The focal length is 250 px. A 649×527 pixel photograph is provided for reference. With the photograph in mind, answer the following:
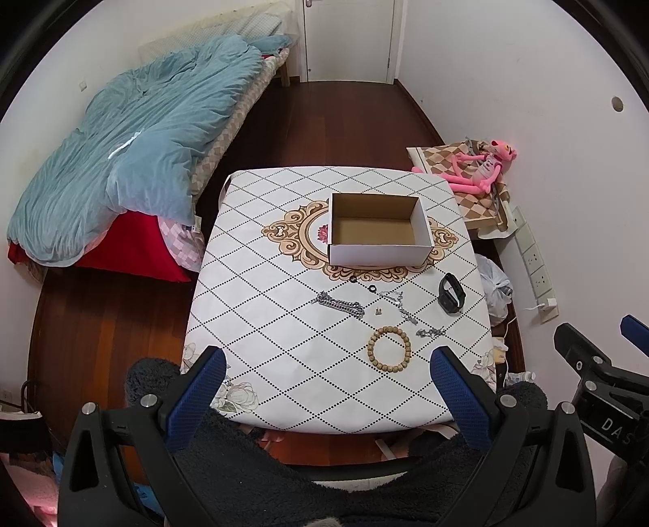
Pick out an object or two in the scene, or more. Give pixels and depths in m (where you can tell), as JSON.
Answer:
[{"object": "open empty cardboard box", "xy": [377, 231], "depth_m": 0.486}, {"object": "white diamond-pattern cloth", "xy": [284, 324], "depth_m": 0.404}, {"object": "black wristband", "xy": [450, 293], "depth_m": 0.425}, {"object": "wooden bead bracelet", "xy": [390, 349]}, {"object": "silver chain", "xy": [340, 305]}, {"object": "blue quilt", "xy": [134, 137], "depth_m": 0.442}]

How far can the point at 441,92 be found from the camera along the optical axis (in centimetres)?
111.8

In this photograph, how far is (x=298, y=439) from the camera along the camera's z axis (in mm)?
670

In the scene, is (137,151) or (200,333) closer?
(200,333)

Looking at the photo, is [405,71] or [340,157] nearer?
[340,157]

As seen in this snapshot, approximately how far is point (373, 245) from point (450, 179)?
28.15 inches

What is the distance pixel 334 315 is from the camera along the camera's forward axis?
1.346 ft

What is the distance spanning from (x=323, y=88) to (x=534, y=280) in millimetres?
2203

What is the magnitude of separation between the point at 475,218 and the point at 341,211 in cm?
60.6

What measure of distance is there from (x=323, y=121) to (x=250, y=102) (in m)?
0.734

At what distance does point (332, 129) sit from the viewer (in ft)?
4.665

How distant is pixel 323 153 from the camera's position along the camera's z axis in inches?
50.92

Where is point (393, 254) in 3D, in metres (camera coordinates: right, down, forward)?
(0.114, -0.035, 0.410)

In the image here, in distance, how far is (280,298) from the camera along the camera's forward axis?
0.425 metres

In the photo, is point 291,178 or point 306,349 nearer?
point 306,349

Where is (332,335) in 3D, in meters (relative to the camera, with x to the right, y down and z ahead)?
(0.010, 0.097, 0.394)

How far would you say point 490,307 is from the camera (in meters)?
0.713

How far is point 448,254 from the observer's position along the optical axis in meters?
0.462
